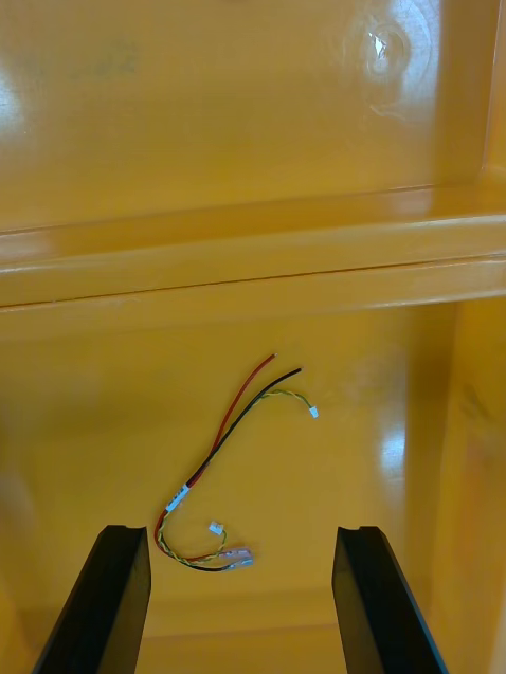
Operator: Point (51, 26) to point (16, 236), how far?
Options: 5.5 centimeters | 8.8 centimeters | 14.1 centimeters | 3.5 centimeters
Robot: 8.8 centimeters
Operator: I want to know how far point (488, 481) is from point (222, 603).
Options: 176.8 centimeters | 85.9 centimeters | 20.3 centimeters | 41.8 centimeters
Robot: 20.3 centimeters
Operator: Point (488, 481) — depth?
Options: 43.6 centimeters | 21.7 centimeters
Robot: 21.7 centimeters
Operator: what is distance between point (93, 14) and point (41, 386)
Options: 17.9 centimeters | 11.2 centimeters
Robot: 17.9 centimeters
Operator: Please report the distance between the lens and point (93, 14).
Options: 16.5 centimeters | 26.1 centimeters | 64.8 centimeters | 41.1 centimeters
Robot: 16.5 centimeters
